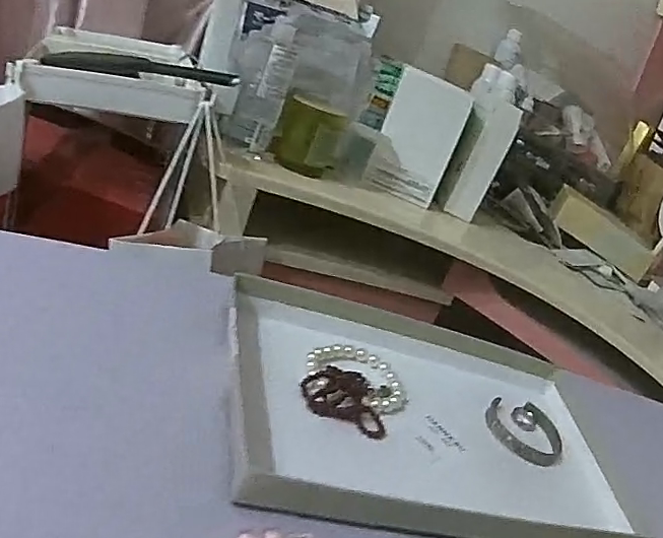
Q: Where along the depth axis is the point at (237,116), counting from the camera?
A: ~77.5 centimetres
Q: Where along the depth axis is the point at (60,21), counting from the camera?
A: ~91.1 centimetres
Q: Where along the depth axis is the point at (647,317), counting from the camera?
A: ~101.0 centimetres
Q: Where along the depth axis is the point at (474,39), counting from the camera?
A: ~116.8 centimetres
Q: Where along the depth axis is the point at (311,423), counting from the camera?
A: ~35.7 centimetres
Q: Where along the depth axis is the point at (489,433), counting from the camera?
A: ~43.1 centimetres
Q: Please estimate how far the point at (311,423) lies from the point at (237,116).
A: ~51.6 centimetres
